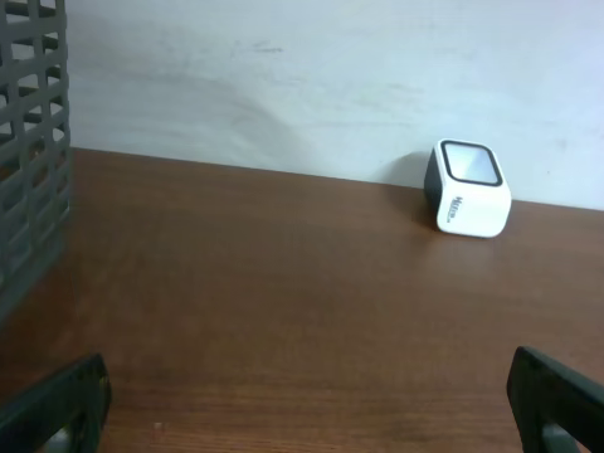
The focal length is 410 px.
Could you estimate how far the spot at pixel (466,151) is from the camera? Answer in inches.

21.7 inches

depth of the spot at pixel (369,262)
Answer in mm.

448 millimetres

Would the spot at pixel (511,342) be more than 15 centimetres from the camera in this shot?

yes

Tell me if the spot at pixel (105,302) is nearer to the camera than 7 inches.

no

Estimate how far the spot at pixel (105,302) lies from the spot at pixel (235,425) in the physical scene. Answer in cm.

16.3 centimetres

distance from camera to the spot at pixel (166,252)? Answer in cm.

41.9 centimetres

